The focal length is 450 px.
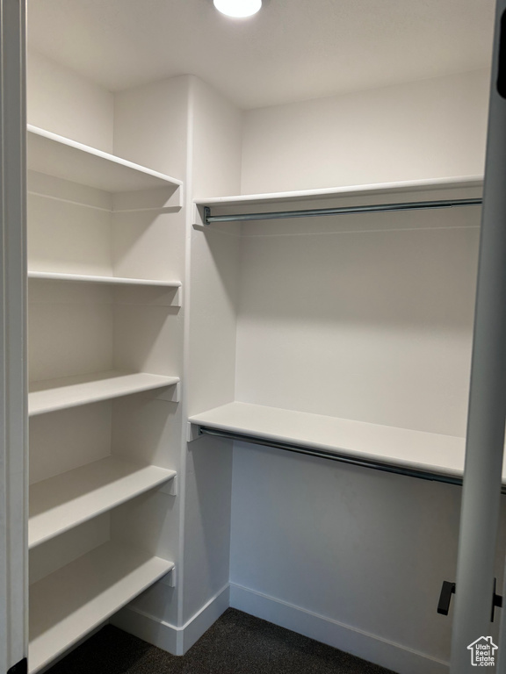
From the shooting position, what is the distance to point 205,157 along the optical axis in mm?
1982

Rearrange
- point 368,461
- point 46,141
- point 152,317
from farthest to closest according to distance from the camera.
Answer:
point 152,317 → point 368,461 → point 46,141

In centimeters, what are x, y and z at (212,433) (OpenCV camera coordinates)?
(-18, 43, 201)

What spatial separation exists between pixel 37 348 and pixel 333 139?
157 cm

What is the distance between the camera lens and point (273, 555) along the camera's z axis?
2266 millimetres

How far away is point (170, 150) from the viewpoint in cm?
194

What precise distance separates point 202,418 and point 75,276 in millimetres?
832

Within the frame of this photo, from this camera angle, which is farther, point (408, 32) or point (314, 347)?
point (314, 347)

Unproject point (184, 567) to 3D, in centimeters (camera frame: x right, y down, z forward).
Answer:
(-31, 104, 203)

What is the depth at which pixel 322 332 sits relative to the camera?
211cm

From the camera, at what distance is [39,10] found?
146 centimetres

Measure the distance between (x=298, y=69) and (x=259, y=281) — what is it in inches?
36.4

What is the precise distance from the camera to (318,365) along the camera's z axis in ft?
6.97

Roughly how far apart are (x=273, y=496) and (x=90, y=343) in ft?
3.83

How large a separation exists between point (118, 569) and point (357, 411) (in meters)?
1.27

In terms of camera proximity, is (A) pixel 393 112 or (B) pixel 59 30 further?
(A) pixel 393 112

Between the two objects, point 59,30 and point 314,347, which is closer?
point 59,30

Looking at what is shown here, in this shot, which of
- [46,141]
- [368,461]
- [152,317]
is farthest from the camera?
[152,317]

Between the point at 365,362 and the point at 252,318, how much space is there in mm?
611

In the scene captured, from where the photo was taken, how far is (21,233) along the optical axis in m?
0.66

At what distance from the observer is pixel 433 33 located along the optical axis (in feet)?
4.97

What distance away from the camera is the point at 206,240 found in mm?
2035

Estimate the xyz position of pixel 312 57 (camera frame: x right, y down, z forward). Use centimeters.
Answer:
(22, -106, 170)
